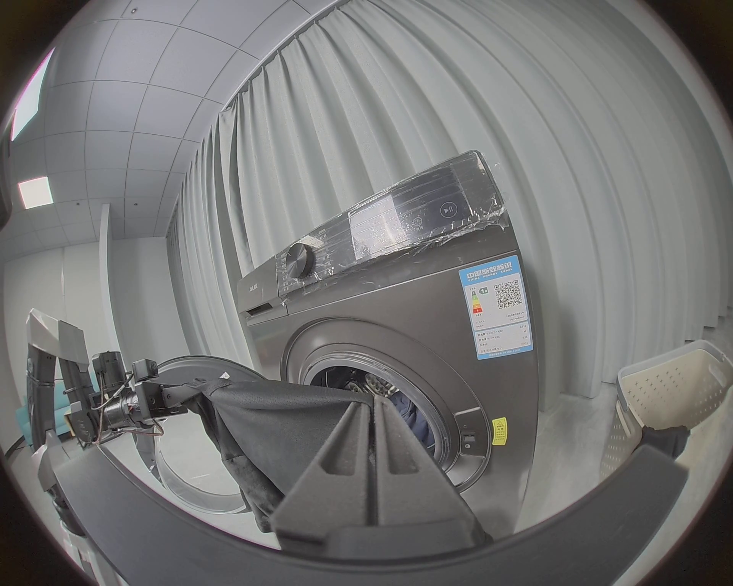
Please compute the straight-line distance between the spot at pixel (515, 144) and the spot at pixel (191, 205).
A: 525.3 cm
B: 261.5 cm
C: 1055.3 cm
B
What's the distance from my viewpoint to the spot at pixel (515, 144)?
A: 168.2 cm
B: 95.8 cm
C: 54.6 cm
C
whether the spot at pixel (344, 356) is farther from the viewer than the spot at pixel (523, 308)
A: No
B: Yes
B
